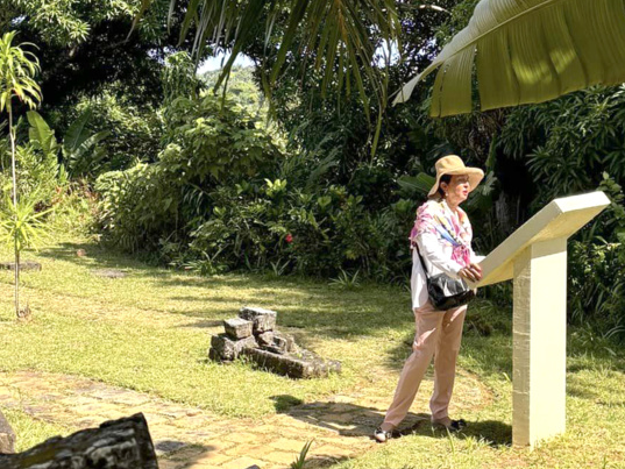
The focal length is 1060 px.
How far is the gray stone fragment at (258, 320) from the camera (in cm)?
944.5
